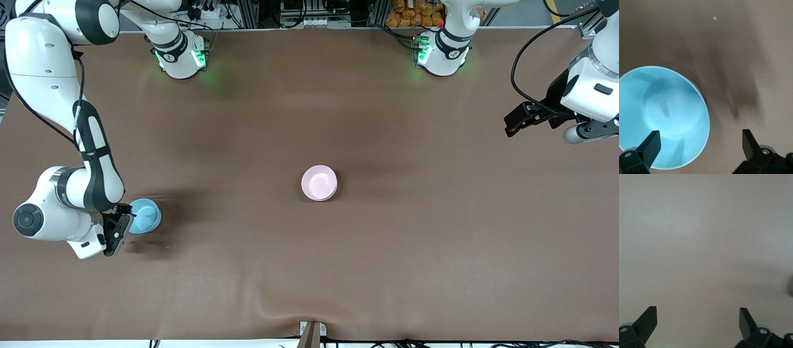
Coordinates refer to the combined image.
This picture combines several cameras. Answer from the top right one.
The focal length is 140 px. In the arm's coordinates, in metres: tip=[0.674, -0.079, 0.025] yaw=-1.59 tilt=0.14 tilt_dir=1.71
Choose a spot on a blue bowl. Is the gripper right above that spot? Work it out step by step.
Blue bowl: at (658, 117)
Going straight down, the gripper lands at: (701, 138)
Gap right in the picture ≈ -0.064 m
Gap up in the picture ≈ 0.016 m
Picture right, in the arm's axes = (cos(yaw), sin(yaw)) = (cos(-1.59), sin(-1.59)) = (-0.019, -1.000)
Picture up, in the arm's axes = (-sin(yaw), cos(yaw)) = (1.000, -0.019)
Move = gap right * picture right + gap up * picture up = -0.064 * (-0.019, -1.000) + 0.016 * (1.000, -0.019) = (0.017, 0.064) m
Target = tip + move = (0.674, -0.079) + (0.017, 0.064) = (0.691, -0.015) m
Distance to move = sqrt(0.017^2 + 0.064^2) = 0.066 m
Lined up (within 0.02 m)? 0.066 >= 0.02, so no
